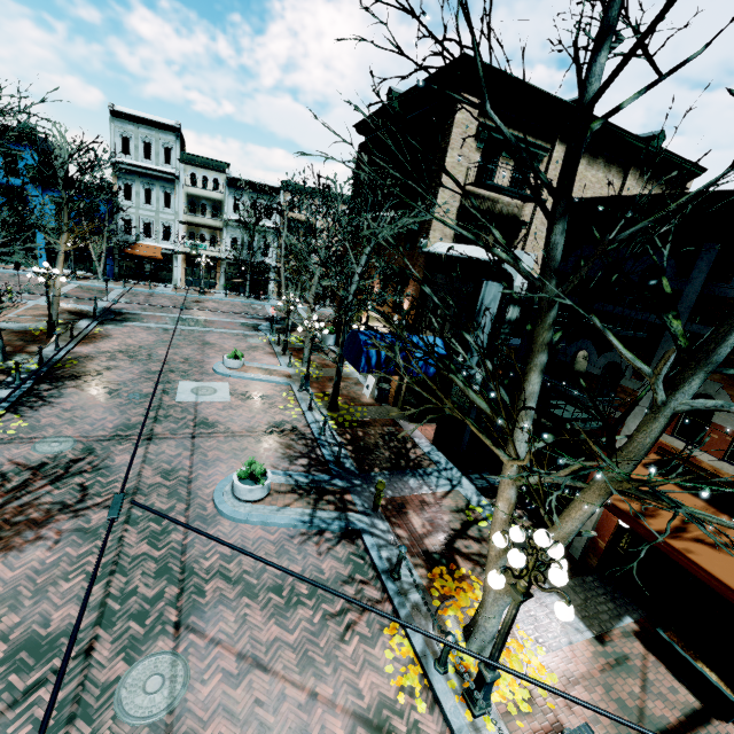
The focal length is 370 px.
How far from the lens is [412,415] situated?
54.9 ft

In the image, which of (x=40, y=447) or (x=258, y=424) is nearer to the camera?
(x=40, y=447)

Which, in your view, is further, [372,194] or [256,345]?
[256,345]

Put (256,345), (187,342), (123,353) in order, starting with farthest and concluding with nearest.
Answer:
(256,345) > (187,342) > (123,353)

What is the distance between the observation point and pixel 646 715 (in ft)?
22.0

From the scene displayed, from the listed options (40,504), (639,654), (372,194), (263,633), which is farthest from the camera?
(372,194)

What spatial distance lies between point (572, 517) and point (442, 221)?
194 inches

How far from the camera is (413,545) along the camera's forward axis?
958cm

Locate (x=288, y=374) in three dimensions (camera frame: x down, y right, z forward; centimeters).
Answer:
(40, -416, 1945)

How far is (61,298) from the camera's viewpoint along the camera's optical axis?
2564 cm

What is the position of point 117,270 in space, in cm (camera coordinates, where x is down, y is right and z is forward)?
(-924, -2379, 3500)

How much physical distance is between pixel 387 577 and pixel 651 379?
6.84m

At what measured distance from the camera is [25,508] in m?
8.65

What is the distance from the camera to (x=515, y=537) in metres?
5.59

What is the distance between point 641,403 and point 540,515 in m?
4.95

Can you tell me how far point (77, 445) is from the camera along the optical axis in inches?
438

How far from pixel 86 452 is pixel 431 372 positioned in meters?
11.3

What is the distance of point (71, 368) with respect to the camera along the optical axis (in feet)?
52.1

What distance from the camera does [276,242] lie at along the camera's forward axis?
128 ft

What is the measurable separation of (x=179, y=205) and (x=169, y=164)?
3486mm

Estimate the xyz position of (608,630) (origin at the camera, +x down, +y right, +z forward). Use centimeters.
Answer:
(588, 539, 820)

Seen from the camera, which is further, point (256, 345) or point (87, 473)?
point (256, 345)

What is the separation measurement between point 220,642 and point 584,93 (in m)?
10.4
